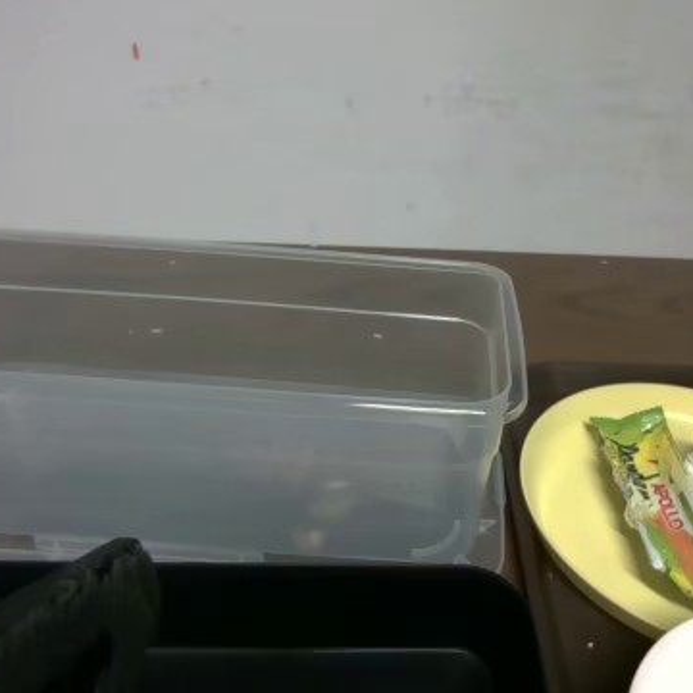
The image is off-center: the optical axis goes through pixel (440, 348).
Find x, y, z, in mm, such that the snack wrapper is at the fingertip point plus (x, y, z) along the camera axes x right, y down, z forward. (110, 47, 209)
